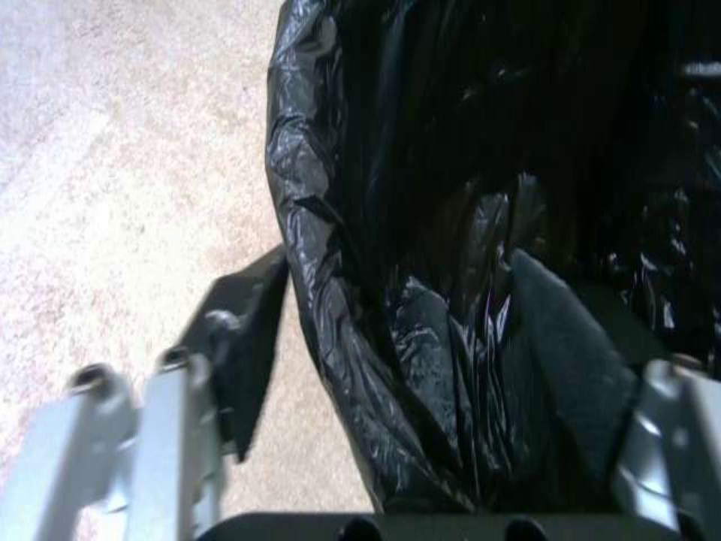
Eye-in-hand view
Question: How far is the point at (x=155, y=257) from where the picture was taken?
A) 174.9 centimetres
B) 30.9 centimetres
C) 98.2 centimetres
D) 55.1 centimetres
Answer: B

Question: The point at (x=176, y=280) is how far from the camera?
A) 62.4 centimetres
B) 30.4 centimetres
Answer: B

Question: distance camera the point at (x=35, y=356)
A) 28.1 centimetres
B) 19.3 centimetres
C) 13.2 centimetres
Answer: A

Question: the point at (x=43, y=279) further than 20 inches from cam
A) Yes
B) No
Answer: B

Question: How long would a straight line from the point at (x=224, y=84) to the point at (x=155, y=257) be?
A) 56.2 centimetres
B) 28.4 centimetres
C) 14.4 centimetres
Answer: C

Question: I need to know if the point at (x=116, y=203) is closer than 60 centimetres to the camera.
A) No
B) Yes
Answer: B

